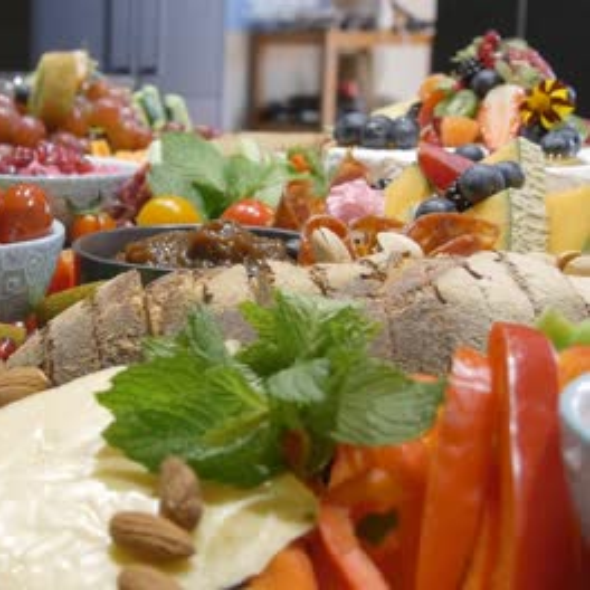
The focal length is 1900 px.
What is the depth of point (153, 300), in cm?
69.3
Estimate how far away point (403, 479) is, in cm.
59.1
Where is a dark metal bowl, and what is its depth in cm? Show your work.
Pixel: (117, 240)
Edge pixels: (77, 255), (298, 233)
Size in pixels = √((298 − 77)² + (255 − 233)²) = 222 px
Real size ≈ 9.8 cm
Depth = focal length × real size ÷ size in pixels = 1900 × 9.8 ÷ 222 = 83.9 cm
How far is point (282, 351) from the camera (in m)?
0.618
